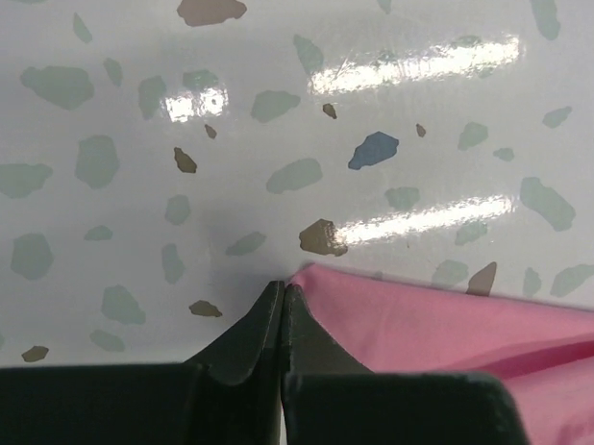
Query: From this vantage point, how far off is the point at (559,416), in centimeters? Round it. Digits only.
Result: 18
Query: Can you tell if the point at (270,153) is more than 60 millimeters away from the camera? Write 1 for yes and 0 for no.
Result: 1
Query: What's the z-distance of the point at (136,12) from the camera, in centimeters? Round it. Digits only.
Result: 12
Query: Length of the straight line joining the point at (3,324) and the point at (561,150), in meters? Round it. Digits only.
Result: 0.23
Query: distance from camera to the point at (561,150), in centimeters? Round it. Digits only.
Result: 14
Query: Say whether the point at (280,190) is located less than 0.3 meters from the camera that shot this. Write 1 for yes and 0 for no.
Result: 1
